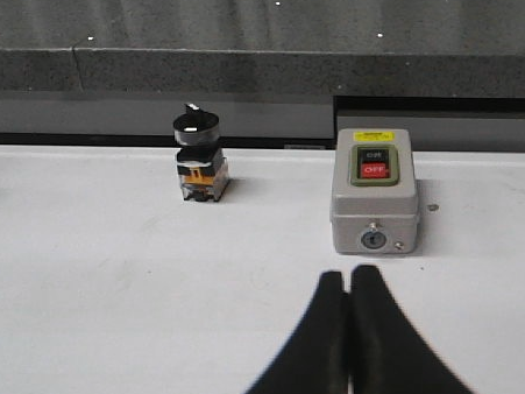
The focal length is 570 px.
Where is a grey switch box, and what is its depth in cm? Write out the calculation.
Position in the image: (375, 216)
Edge pixels: (332, 191), (417, 191)
Span in pixels = 417 - 332 = 85 px
Actual span ≈ 5.6 cm
Distance from the camera = focal length · actual span / span in pixels = 570 · 5.6 / 85 = 37.6 cm
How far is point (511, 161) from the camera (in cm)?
50.7
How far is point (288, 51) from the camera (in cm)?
48.4
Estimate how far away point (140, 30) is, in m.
0.539
